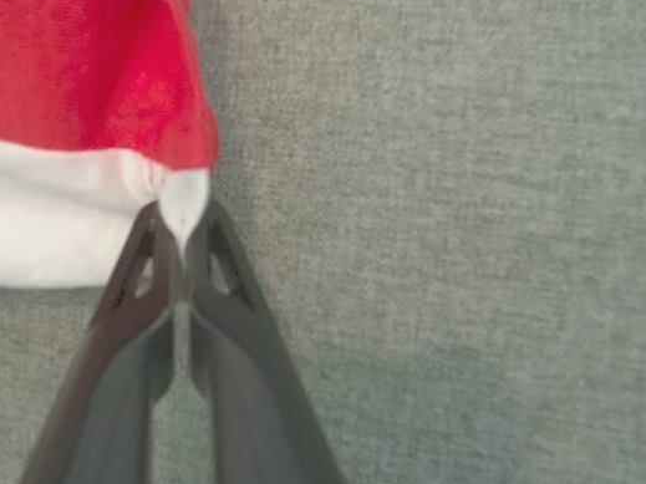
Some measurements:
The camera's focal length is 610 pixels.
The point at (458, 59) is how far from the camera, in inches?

4.7 inches

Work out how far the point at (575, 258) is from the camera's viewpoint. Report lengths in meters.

0.119 meters

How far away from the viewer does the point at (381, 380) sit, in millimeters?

119 millimeters

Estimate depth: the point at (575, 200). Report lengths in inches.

4.7 inches

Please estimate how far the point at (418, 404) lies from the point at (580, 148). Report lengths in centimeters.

5.3 centimeters

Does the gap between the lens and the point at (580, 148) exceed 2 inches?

yes

